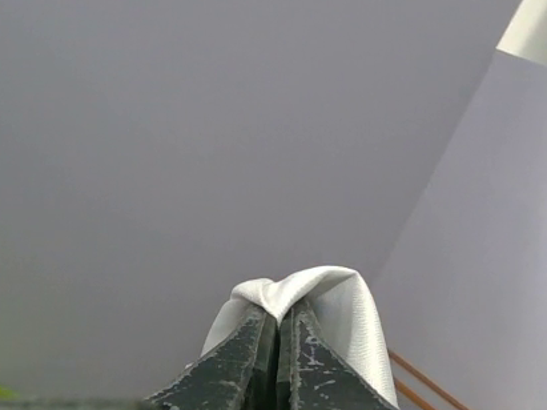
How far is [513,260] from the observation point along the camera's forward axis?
990 millimetres

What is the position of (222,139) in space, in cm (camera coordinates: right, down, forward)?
(-7.4, -9.8, 87.5)

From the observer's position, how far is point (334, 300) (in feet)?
0.482

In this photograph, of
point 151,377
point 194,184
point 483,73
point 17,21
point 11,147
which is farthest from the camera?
point 483,73

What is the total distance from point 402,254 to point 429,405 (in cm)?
31.2

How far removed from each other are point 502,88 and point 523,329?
449 millimetres

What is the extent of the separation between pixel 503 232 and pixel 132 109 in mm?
670

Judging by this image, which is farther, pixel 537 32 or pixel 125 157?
pixel 537 32

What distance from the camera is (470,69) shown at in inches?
41.83

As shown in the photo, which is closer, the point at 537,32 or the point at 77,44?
the point at 77,44

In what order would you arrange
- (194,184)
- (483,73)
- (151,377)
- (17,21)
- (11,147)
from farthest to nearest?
(483,73), (151,377), (194,184), (11,147), (17,21)

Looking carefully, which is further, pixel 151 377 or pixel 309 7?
pixel 151 377

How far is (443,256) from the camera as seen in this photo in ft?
3.606

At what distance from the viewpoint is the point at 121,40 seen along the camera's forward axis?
74.0 centimetres

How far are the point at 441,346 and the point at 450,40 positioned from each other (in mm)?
561

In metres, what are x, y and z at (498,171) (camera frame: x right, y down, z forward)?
(0.418, -0.063, 1.044)

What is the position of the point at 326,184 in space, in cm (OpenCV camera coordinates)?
(9.6, -3.5, 101.6)

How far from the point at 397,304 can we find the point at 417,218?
180mm

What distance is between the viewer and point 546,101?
99.7 cm

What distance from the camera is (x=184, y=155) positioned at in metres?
0.857

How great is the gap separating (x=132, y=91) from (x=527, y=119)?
69.0cm

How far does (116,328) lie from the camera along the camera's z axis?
93.9 centimetres

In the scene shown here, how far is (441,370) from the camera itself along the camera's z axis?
41.42 inches
